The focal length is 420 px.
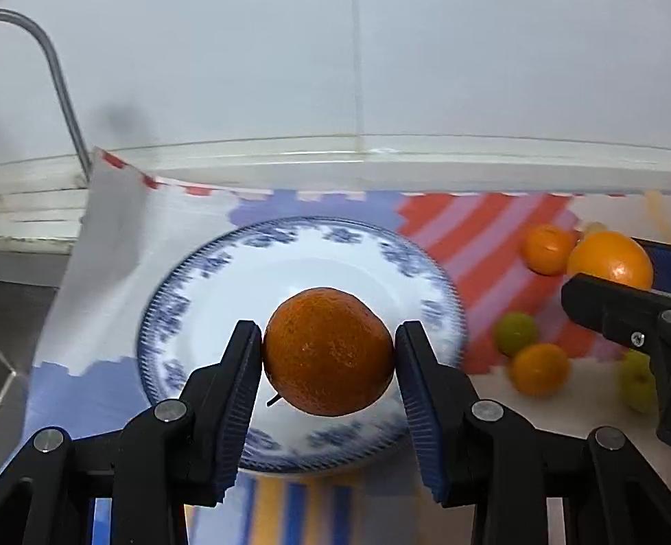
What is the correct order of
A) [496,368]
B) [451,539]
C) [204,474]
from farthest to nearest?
[496,368] → [451,539] → [204,474]

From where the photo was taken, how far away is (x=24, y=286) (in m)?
0.35

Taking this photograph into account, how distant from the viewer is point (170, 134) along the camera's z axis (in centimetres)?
37.7

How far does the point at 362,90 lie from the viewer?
34.0 cm

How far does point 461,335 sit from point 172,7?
34.6 cm

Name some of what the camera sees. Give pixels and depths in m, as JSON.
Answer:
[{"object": "blue-rimmed plate", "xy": [196, 307], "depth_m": 0.297}, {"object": "lighter orange", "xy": [611, 258], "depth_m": 0.129}, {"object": "mat", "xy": [471, 218], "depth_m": 0.367}]

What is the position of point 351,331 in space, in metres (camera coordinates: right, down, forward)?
(0.004, 0.016, 0.116)

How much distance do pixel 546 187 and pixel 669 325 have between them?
0.32 metres

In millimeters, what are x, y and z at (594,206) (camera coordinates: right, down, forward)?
(259, -59, 361)

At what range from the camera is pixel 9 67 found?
0.32 meters

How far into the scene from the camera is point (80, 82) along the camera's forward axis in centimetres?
33.5

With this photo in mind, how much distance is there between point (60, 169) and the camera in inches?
15.76

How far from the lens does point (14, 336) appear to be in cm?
30.9

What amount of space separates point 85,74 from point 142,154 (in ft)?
0.35

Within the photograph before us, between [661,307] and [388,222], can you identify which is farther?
[388,222]

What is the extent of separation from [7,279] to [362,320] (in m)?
0.44

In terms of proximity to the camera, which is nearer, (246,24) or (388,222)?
(246,24)

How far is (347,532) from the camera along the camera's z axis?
7.33 inches
